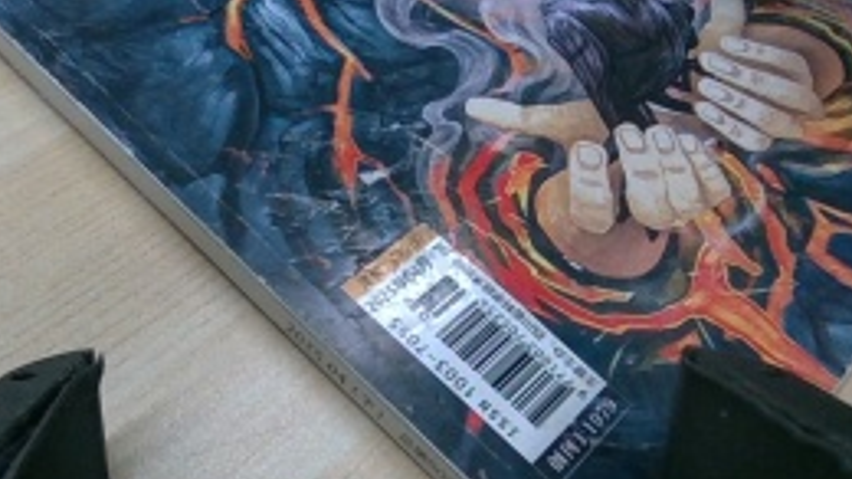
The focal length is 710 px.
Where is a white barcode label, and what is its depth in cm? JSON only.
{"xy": [450, 313], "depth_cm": 11.4}
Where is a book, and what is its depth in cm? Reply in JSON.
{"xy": [532, 168], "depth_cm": 13.0}
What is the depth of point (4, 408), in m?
0.073
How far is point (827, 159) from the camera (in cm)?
14.0
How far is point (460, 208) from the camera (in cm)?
12.5
